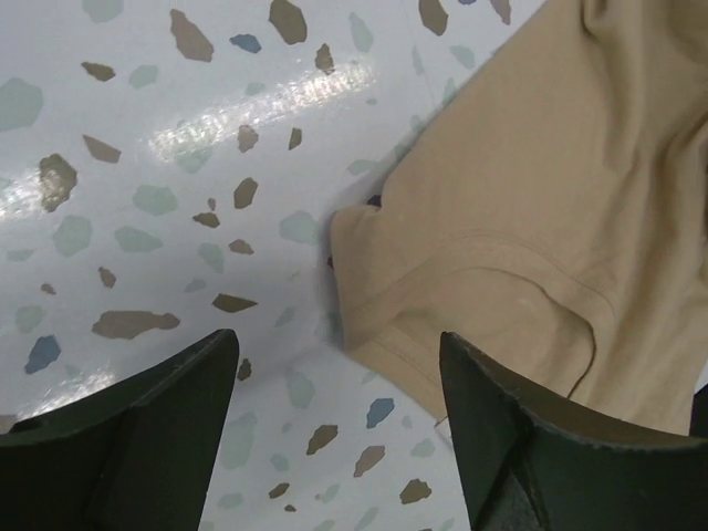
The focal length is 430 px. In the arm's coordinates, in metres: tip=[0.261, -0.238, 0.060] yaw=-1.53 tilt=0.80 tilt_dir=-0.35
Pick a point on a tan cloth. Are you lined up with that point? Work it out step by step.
Tan cloth: pixel (537, 229)
Spot straight below the gripper: (298, 309)
Offset right in the image ~ 0.138 m
Offset up in the image ~ 0.035 m
Image right, in the arm's axes = (cos(yaw), sin(yaw)) = (cos(-1.53), sin(-1.53)) = (0.041, -0.999)
Image up, in the arm's axes = (-sin(yaw), cos(yaw)) = (0.999, 0.041)
Move = offset right * image right + offset up * image up = 0.138 * (0.041, -0.999) + 0.035 * (0.999, 0.041) = (0.041, -0.136) m
New position = tip + move = (0.261, -0.238) + (0.041, -0.136) = (0.302, -0.374) m
Length of the move = sqrt(0.041**2 + (-0.136)**2) = 0.142 m
Lined up (within 0.02 m)? 0.142 >= 0.02, so no
